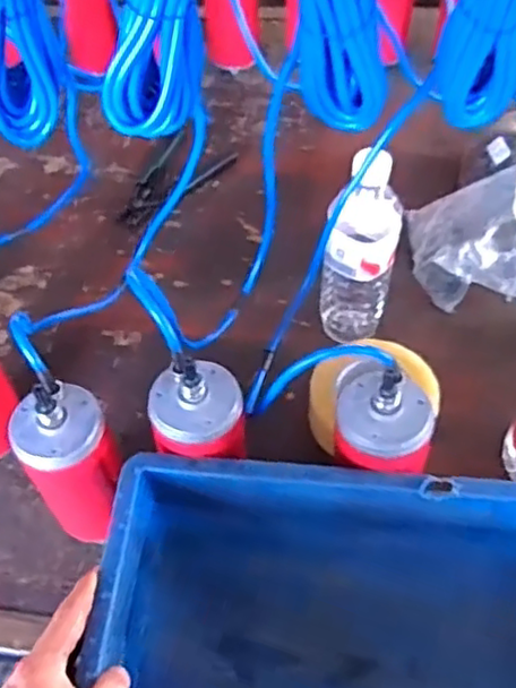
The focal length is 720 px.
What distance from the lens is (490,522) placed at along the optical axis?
567 millimetres

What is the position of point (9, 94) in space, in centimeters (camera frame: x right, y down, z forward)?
(-19.9, -20.0, 58.2)

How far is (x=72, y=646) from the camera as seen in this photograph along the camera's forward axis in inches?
18.77

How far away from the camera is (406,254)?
34.35 inches

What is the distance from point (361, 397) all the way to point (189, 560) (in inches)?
7.75

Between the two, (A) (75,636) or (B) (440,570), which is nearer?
(A) (75,636)

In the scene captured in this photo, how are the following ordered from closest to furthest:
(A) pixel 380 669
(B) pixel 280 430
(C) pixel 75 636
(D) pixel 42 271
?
(C) pixel 75 636 < (A) pixel 380 669 < (B) pixel 280 430 < (D) pixel 42 271

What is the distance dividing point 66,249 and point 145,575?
505 mm

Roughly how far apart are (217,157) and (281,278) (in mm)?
233

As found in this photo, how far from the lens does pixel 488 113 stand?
1.782 ft

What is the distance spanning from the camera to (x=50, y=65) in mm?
567

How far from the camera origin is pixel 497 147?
887 mm

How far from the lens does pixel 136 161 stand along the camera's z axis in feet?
3.426

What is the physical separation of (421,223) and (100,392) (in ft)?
1.386

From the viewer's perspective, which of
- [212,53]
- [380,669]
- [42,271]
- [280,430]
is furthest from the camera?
[212,53]

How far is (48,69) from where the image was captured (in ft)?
1.865

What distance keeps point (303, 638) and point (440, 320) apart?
0.409 metres

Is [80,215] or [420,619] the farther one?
[80,215]

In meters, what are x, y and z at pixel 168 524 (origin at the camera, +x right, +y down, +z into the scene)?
(-0.075, 0.151, 0.598)

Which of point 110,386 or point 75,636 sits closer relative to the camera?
point 75,636

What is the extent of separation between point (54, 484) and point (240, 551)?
0.595 ft

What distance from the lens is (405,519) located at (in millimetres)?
563

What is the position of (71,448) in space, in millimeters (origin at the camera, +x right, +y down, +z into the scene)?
(-144, 81, 553)
